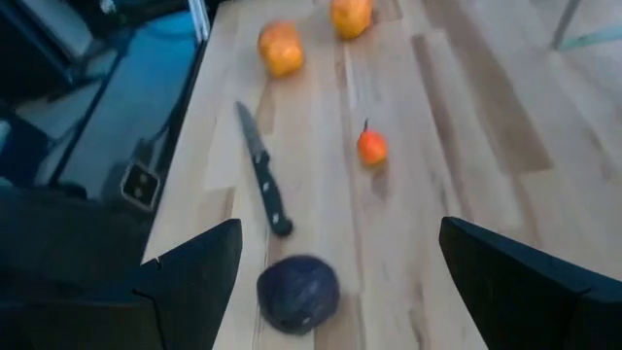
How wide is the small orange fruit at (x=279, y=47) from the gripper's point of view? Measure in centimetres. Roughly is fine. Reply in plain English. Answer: The small orange fruit at (x=279, y=47) measures 5 centimetres across.
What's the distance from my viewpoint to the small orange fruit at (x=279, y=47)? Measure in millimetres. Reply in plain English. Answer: The range from the camera to the small orange fruit at (x=279, y=47) is 396 millimetres.
